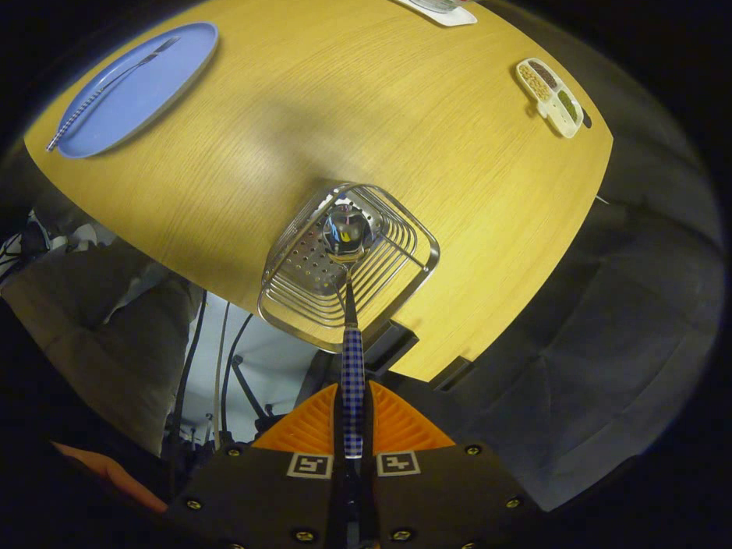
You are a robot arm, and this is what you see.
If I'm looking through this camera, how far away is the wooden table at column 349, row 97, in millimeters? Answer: 163 mm or so.
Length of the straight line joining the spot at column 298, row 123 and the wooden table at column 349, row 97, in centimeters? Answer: My estimate is 5.3 cm.
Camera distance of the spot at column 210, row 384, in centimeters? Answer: 96.8 cm.
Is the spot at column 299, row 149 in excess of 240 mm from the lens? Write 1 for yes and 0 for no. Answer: 0
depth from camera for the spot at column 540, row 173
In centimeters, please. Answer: About 22.8 cm.
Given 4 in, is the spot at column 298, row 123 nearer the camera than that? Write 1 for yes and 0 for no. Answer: 0
